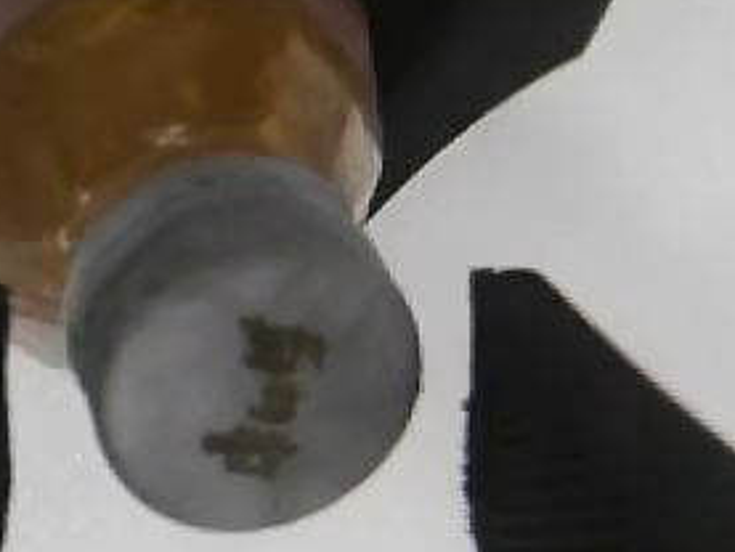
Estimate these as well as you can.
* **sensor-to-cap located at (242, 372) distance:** 10.7 cm
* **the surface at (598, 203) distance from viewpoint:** 38.3 cm
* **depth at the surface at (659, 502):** 8.5 cm
